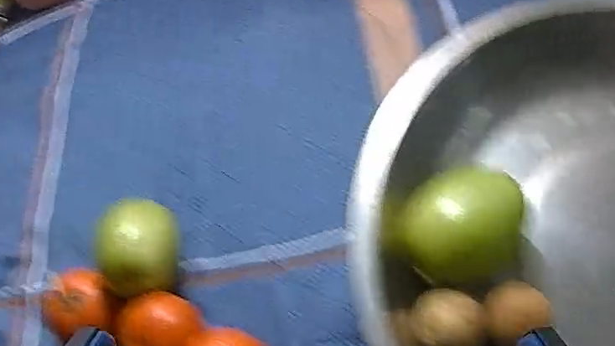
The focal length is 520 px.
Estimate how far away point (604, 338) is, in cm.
17.5
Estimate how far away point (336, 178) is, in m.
0.231
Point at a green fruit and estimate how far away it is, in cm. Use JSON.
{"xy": [462, 220], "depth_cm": 17.6}
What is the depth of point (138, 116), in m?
0.278
